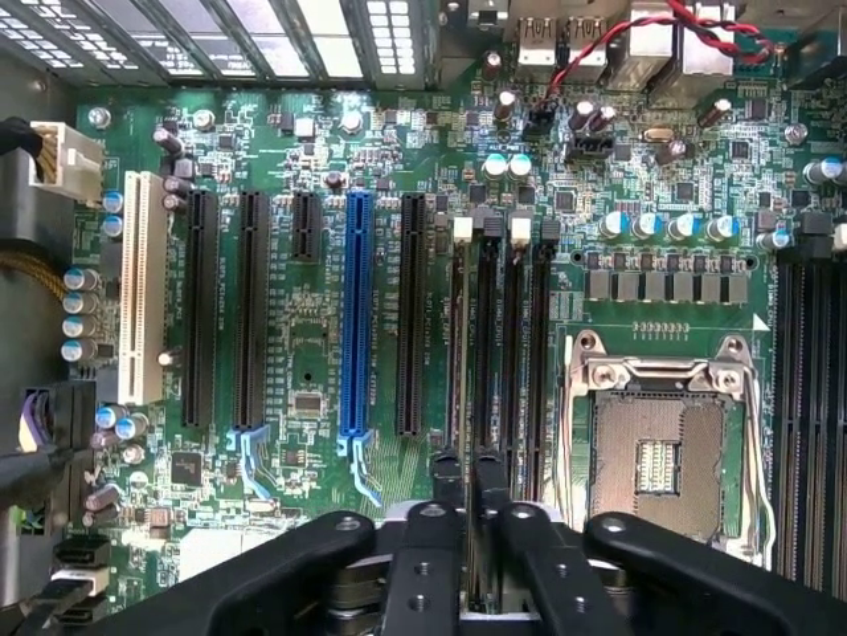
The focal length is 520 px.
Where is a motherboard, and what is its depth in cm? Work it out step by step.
Pixel: (354, 285)
Opposite edges: (64, 351), (776, 312)
Apparent size = √((776 - 64)² + (351 - 312)²) = 713 px
Real size ≈ 27.2 cm
Distance = focal length · real size / apparent size = 520 · 27.2 / 713 = 19.8 cm
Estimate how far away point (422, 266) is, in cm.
19.7
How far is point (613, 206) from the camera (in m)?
0.200
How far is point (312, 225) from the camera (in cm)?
19.4
